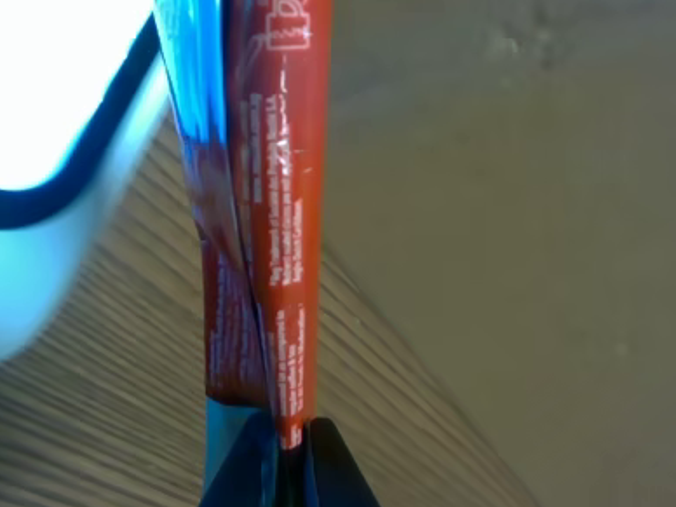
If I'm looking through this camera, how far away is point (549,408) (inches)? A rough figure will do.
16 inches
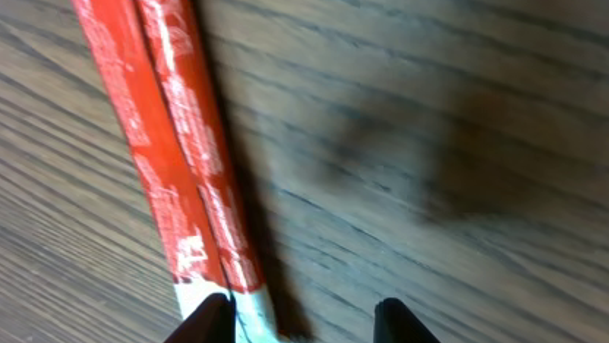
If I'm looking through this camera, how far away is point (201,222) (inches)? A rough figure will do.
5 inches
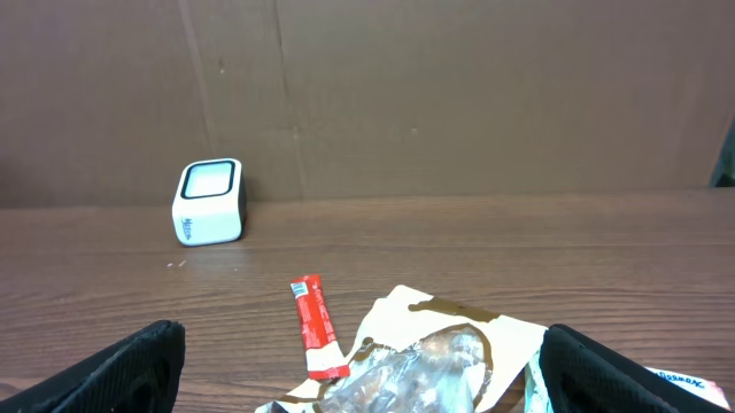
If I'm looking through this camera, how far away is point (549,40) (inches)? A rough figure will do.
21 inches
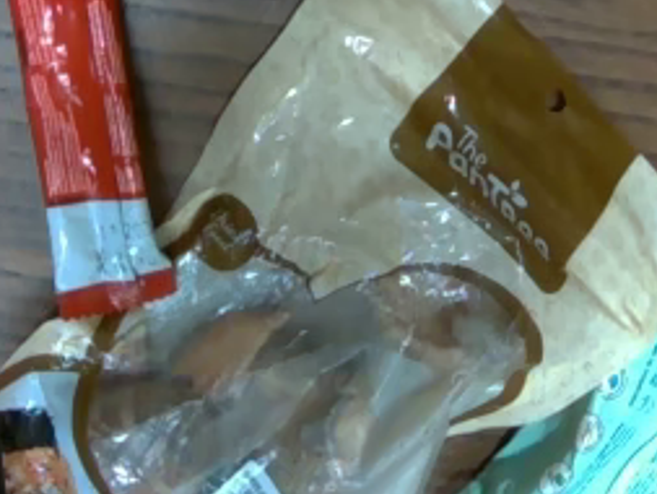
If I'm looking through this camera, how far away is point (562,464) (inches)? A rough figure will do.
11 inches
